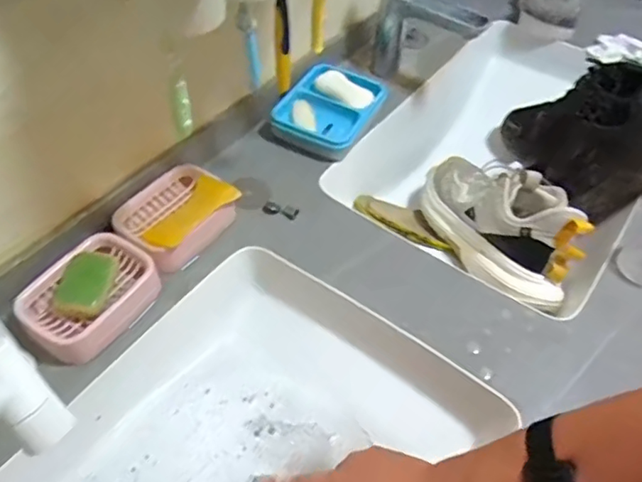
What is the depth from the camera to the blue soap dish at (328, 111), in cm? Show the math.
Edges: (353, 71), (297, 147)
Actual size across the line of sight ≈ 13.0 cm
Size in pixels = √((353 − 297)² + (147 − 71)²) = 94 px
Focal length ≈ 560 px
Depth = focal length × actual size ÷ size in pixels = 560 × 13.0 ÷ 94 = 77.4 cm
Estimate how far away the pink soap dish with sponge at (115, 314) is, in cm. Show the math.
Edges: (36, 343), (140, 248)
Actual size across the line of sight ≈ 14.1 cm
Size in pixels = √((140 − 36)² + (343 − 248)²) = 141 px
Depth = focal length × actual size ÷ size in pixels = 560 × 14.1 ÷ 141 = 56.0 cm
